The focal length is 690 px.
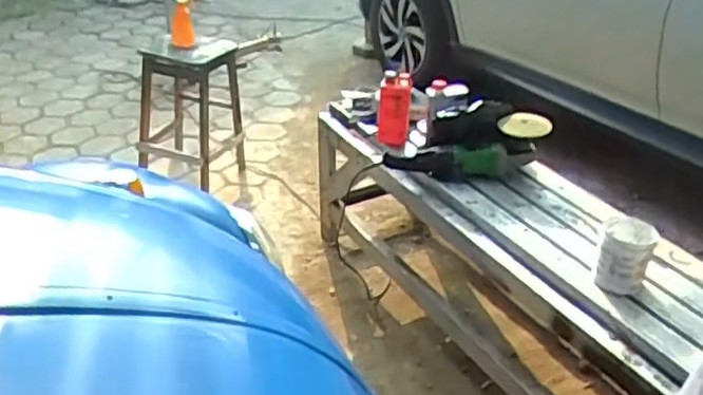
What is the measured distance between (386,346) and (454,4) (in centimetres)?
131.2

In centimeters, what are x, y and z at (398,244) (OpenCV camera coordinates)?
(15.6, 15.6, 228.9)

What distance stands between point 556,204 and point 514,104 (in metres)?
0.269

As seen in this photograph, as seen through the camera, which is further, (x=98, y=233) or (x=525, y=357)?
(x=525, y=357)

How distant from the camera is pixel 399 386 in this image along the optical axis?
74.93 inches

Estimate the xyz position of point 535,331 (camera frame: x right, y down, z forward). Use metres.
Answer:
(0.498, 0.361, 1.864)

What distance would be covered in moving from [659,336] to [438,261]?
964 mm

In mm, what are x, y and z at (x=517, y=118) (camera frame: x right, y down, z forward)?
(399, -189, 1654)

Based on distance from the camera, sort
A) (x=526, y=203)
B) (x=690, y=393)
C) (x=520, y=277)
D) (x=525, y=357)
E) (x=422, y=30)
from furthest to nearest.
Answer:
(x=422, y=30) > (x=525, y=357) > (x=526, y=203) > (x=520, y=277) > (x=690, y=393)

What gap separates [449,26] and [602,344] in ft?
5.123

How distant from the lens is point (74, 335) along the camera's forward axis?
0.869 meters

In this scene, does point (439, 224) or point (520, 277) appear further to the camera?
point (439, 224)

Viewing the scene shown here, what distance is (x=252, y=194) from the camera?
260.3 centimetres

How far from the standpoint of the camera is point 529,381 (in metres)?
1.756

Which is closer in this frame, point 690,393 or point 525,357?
point 690,393

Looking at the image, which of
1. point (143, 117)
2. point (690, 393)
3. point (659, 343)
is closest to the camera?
point (690, 393)

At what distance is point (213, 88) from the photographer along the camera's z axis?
2846 mm

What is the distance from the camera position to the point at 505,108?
168.7 centimetres

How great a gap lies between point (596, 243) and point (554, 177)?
0.298m

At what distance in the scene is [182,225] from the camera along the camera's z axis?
1.245 meters

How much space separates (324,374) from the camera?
108.2 cm

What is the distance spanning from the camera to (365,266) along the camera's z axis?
2.237 m

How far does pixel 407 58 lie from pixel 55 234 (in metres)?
1.753
